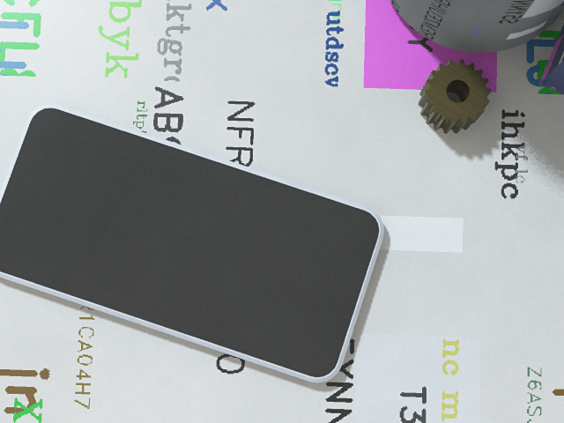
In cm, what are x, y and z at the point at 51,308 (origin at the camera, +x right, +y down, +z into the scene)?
(-8.8, 3.7, 40.5)

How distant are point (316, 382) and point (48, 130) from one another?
0.455ft

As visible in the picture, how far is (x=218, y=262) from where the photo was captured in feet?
1.31

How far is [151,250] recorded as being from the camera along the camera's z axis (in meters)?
0.40

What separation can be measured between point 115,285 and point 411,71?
141 mm

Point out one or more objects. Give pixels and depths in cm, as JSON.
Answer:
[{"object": "phone", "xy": [186, 242], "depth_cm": 39.9}]

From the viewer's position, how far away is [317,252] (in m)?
0.40

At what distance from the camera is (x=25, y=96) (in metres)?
0.41

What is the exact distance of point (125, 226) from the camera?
0.40m

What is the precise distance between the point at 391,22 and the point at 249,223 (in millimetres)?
98

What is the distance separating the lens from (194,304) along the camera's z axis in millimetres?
397

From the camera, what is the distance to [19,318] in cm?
40.4

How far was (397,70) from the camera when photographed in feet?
1.36

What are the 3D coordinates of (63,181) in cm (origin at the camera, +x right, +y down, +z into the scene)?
(-8.3, -1.1, 40.2)

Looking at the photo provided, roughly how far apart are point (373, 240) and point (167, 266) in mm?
78
